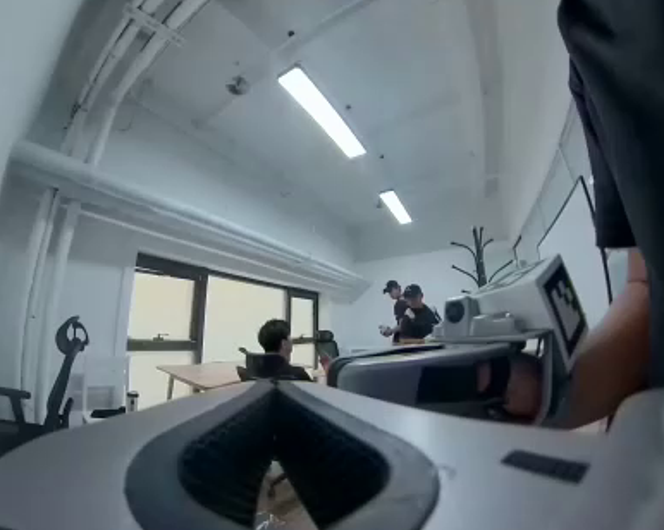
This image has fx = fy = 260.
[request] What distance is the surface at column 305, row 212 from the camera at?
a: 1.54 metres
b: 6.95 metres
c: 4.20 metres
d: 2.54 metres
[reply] c: 4.20 metres
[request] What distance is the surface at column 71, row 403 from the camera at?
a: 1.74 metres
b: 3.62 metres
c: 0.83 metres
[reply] c: 0.83 metres
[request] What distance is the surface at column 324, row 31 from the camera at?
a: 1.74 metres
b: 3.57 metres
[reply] a: 1.74 metres
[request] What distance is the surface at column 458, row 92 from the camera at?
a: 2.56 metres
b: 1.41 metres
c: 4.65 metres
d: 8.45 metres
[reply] a: 2.56 metres
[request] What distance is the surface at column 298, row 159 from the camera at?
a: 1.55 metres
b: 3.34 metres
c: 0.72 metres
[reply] b: 3.34 metres
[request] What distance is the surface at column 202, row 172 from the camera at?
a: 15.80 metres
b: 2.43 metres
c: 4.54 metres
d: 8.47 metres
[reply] b: 2.43 metres
